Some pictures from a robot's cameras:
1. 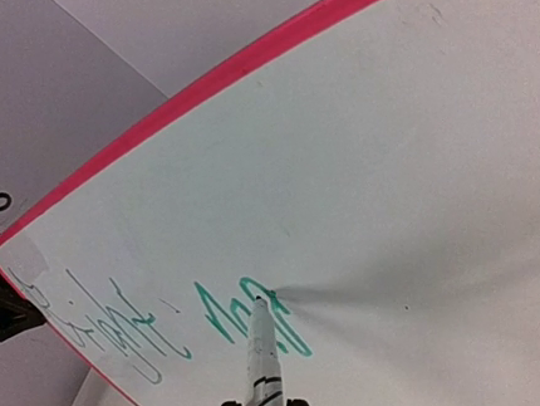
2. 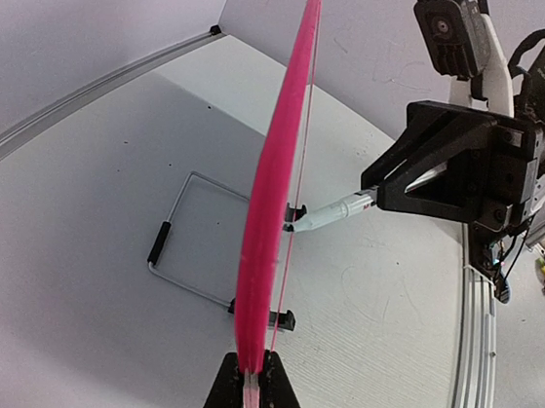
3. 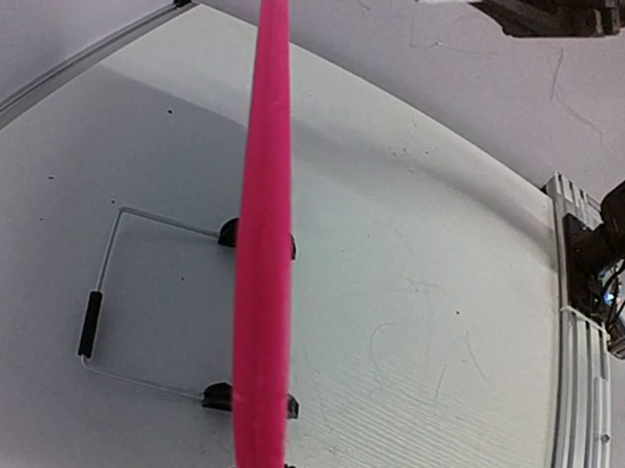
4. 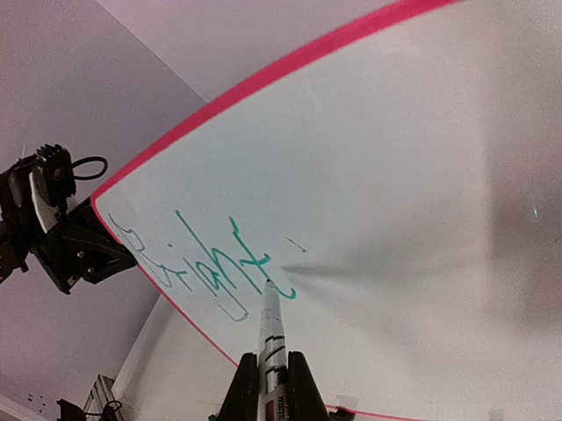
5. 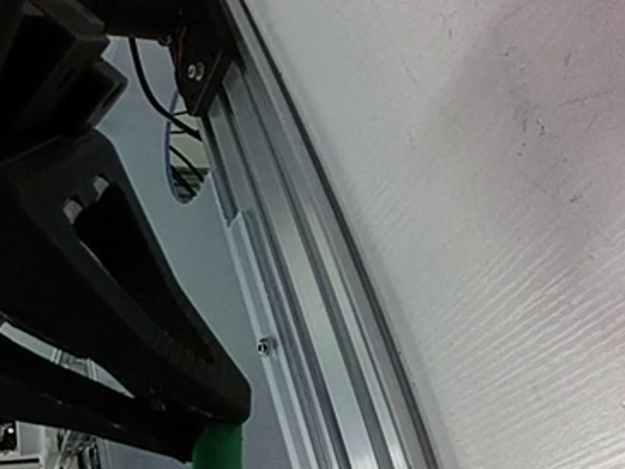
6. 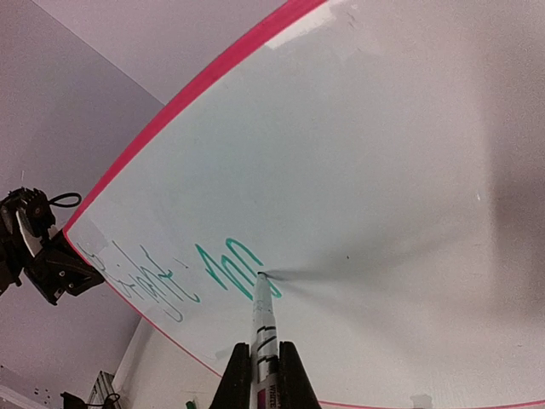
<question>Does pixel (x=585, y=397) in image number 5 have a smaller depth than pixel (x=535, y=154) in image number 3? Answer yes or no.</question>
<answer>Yes</answer>
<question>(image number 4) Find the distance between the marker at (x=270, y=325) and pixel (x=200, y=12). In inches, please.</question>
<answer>Approx. 22.7 inches</answer>
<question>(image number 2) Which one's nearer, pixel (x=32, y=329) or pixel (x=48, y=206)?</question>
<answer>Pixel (x=32, y=329)</answer>
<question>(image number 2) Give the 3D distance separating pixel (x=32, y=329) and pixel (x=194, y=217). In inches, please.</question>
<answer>Approx. 9.0 inches</answer>
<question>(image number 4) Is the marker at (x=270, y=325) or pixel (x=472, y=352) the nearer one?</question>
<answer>The marker at (x=270, y=325)</answer>
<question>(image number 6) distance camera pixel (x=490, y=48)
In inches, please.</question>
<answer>Approx. 2.0 inches</answer>
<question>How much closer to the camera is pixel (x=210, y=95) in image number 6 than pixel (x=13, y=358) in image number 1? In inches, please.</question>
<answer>21.7 inches</answer>
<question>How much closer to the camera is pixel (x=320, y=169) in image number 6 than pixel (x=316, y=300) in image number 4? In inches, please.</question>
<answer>2.4 inches</answer>
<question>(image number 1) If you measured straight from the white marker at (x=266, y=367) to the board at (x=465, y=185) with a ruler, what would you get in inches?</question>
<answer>Approx. 2.7 inches</answer>
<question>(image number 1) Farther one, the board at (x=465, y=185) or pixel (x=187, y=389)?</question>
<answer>Pixel (x=187, y=389)</answer>
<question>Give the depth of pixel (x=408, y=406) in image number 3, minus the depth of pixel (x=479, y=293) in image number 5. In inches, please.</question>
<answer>6.5 inches</answer>
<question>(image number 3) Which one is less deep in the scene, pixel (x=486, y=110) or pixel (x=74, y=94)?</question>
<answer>Pixel (x=74, y=94)</answer>
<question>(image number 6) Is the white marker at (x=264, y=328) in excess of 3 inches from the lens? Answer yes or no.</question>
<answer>Yes</answer>
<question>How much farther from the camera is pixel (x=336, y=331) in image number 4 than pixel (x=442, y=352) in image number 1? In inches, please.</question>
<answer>1.2 inches</answer>
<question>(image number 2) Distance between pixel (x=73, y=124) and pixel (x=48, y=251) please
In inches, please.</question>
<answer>Approx. 7.9 inches</answer>
